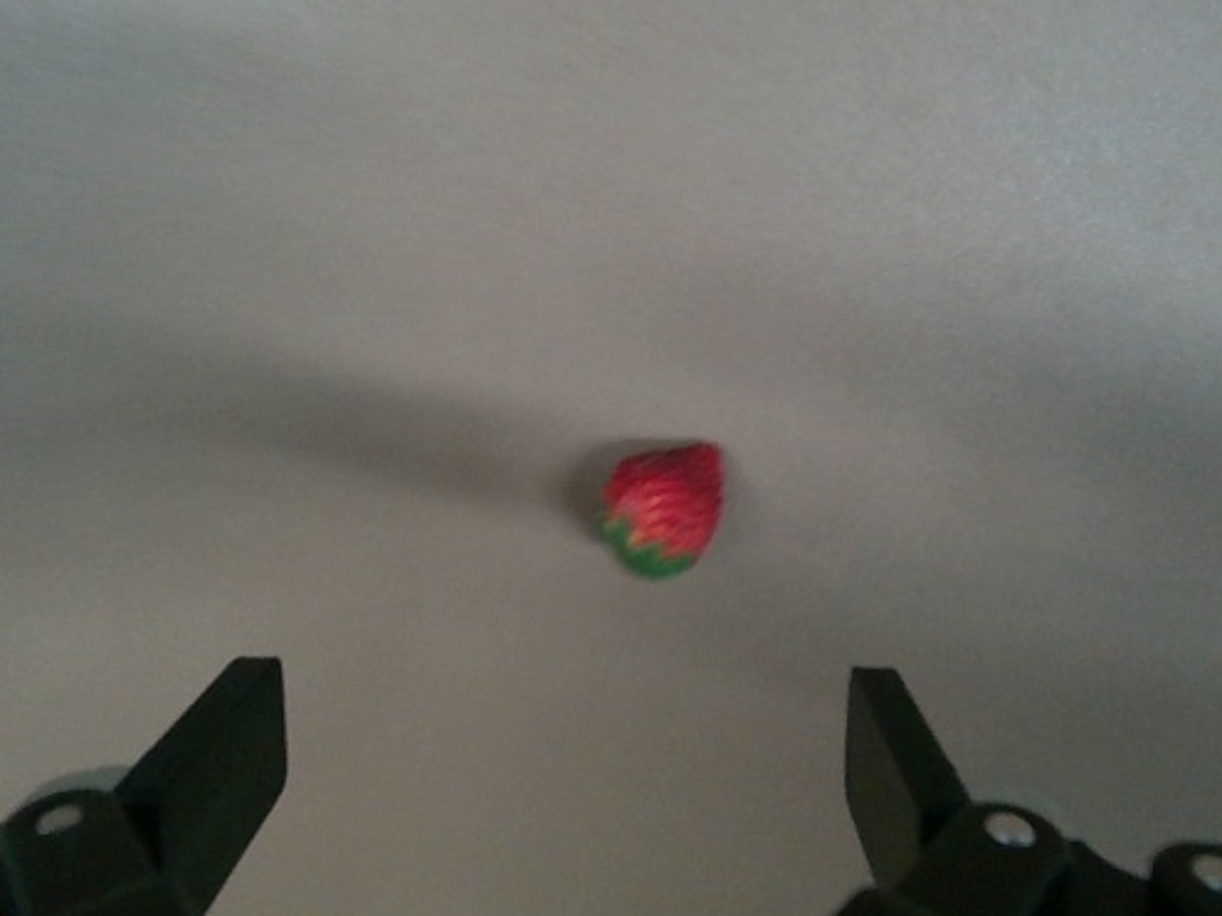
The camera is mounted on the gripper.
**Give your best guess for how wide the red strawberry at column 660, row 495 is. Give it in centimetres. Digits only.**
2.9

